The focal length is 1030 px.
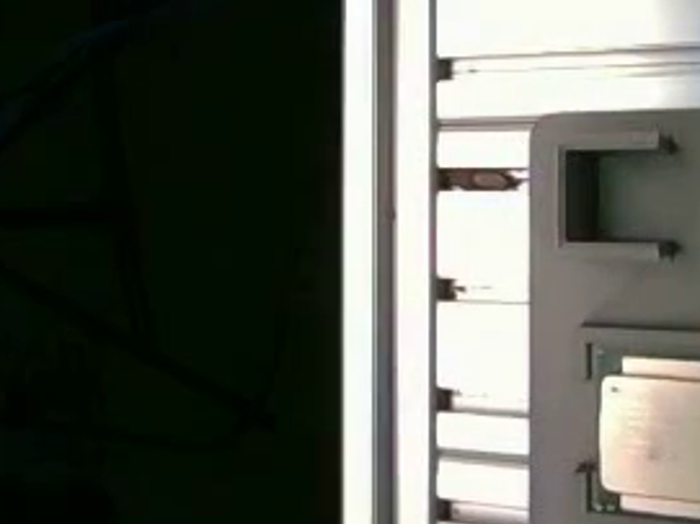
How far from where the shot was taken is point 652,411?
302 mm

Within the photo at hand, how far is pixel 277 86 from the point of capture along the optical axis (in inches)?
48.14

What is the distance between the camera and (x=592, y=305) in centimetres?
32.1

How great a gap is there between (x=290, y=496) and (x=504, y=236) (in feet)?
3.140

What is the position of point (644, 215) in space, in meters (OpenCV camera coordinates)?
(0.090, -0.015, 0.314)

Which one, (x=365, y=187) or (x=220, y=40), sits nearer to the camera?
(x=365, y=187)

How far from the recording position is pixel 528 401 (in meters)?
0.336

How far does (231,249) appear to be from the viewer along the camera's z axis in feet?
4.112

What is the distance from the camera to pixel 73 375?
1343mm

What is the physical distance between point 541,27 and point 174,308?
39.64 inches

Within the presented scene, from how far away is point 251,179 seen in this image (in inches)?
48.84

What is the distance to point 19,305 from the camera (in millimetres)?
1365

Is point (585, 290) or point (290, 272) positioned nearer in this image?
point (585, 290)

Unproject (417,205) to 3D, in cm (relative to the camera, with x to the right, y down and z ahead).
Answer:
(2.2, -1.9, 34.1)

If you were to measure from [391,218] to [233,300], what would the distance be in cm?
92.5

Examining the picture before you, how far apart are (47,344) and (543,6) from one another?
114.0 cm

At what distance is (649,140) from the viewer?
0.294m

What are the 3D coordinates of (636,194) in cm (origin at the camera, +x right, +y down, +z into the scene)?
(8.8, -2.1, 31.5)

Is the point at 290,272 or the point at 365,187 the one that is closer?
the point at 365,187

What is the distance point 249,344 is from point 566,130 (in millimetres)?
959

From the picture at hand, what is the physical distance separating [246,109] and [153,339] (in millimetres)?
312
